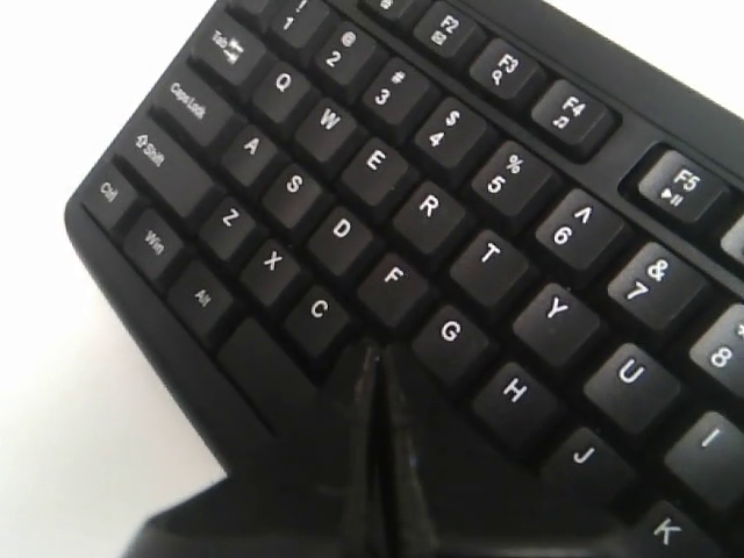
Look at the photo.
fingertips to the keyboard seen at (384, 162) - 2.5 inches
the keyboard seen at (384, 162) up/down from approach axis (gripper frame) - 1.8 inches up
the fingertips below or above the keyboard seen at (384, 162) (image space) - below
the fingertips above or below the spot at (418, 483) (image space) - above
